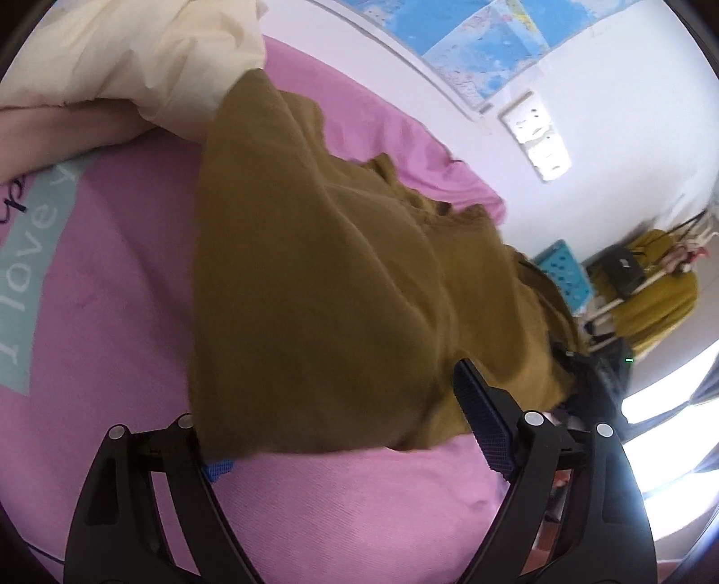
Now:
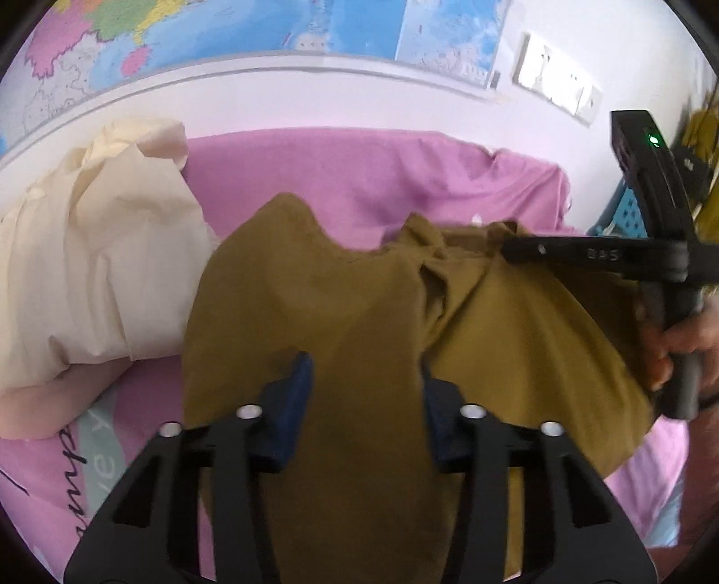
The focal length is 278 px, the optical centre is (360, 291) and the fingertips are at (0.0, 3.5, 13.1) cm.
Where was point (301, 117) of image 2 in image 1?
[333, 58]
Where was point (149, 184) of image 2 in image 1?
[244, 20]
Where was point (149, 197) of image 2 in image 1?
[241, 24]
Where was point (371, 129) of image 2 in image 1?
[375, 94]
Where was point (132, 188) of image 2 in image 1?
[231, 15]
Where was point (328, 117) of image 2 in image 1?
[351, 69]
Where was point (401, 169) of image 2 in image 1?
[380, 131]
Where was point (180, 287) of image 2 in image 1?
[223, 87]
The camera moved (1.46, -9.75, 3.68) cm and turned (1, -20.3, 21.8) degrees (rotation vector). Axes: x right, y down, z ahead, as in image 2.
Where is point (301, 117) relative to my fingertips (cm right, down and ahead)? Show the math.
Same point in image 1: (333, 58)
Lens distortion: too large to triangulate
Depth by eye ≈ 24.7 cm
Right of the camera ≈ -6.2 cm
Down from the camera ≈ -18.4 cm
From the fingertips = (right, down, depth) − fingertips = (-6.2, -18.4, 24.7) − (0.0, 3.5, 13.1) = (-6.2, -21.9, 11.6) cm
Would closing now pinch that exact spot? no
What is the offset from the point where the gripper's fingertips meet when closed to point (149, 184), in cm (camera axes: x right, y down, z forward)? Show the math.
Same point in image 1: (244, 20)
Lens distortion: too large to triangulate
Depth by eye ≈ 11.8 cm
Right of the camera ≈ -12.3 cm
Down from the camera ≈ -6.3 cm
From the fingertips = (right, down, depth) − fingertips = (-12.3, -6.3, 11.8) − (0.0, 3.5, 13.1) = (-12.3, -9.8, -1.3) cm
Would closing now pinch that exact spot? no
